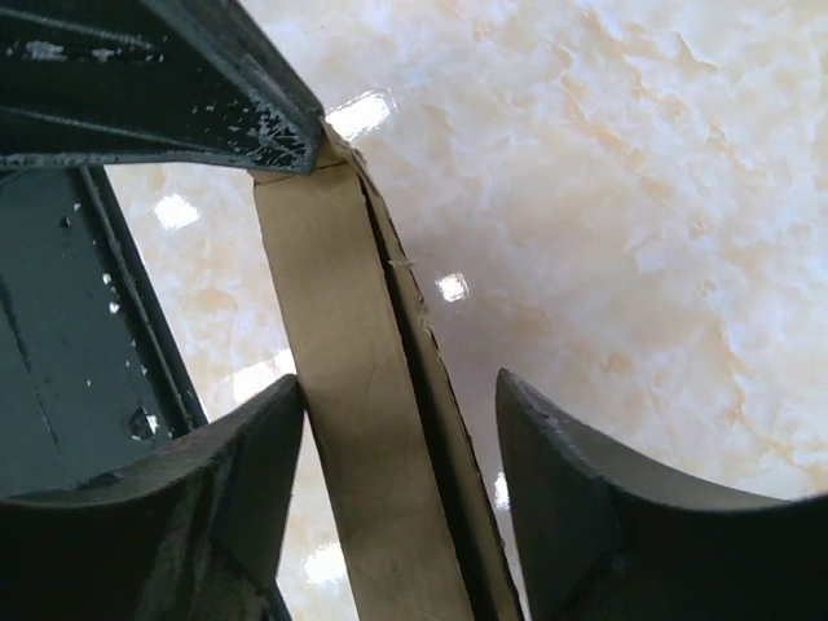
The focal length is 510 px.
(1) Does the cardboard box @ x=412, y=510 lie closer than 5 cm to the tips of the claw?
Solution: Yes.
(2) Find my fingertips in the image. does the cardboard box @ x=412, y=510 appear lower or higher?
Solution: Lower.
